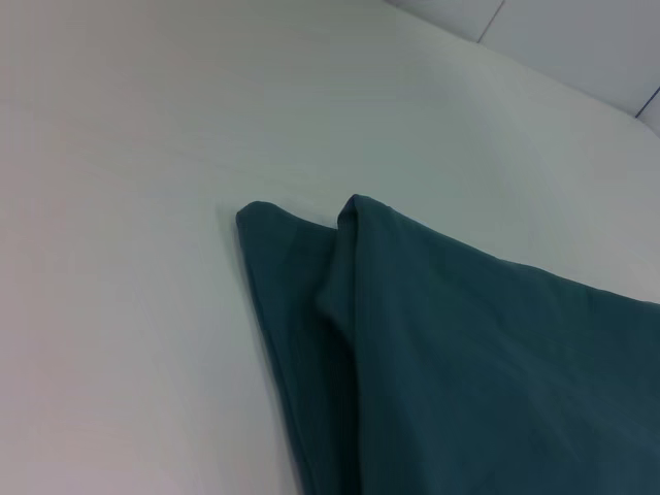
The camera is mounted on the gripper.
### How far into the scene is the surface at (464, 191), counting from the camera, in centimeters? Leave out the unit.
50.5

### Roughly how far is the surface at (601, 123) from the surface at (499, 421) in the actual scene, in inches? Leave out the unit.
31.9

